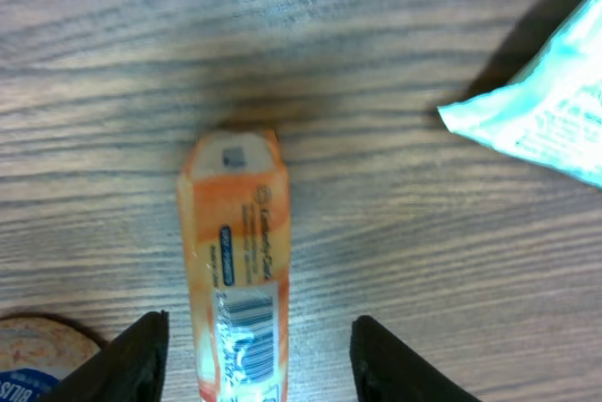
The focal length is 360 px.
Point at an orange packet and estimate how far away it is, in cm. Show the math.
Location: (234, 197)
Edges: (186, 268), (288, 266)
Apparent size = sqrt((288 - 186)^2 + (268 - 266)^2) = 102 px
Real size ≈ 2.4 cm
Distance from the camera = focal length * real size / apparent size = 360 * 2.4 / 102 = 8.5 cm
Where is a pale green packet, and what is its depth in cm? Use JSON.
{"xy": [546, 121], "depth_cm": 10.1}
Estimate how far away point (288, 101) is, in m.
0.121
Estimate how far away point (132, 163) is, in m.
0.128
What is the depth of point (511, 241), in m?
0.141
